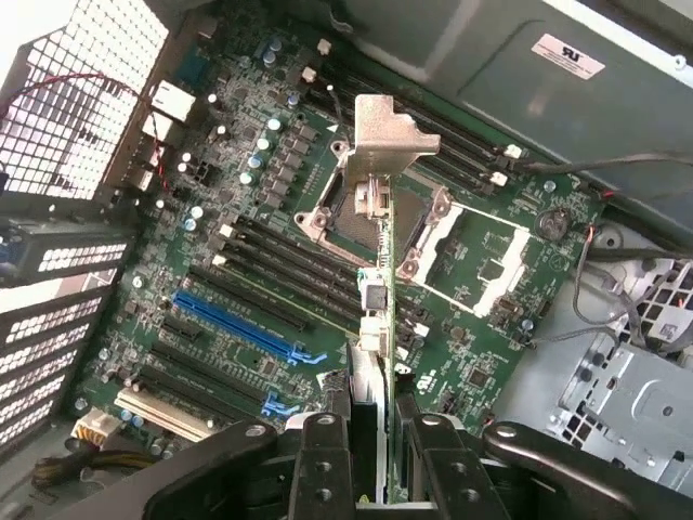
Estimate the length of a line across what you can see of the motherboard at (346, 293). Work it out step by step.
Real span ≈ 29.6 cm
Edges: (138, 194), (511, 373)
Span in pixels = sqrt((511 - 138)^2 + (373 - 194)^2) = 414 px
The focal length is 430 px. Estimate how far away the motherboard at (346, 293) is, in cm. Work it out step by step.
Depth = focal length * real span / span in pixels = 430 * 29.6 / 414 = 30.7 cm
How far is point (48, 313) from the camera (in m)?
0.234
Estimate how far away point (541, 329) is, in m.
0.317
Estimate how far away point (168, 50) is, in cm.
25.9
